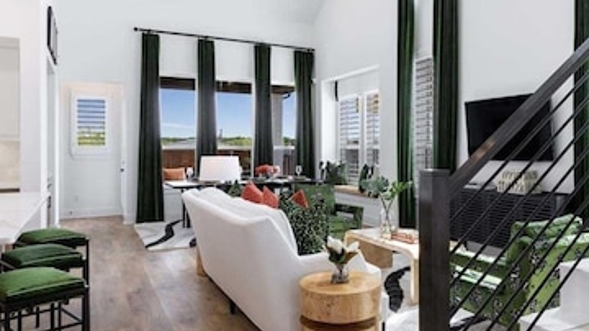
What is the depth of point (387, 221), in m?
4.674
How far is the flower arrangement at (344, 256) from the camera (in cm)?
276.0
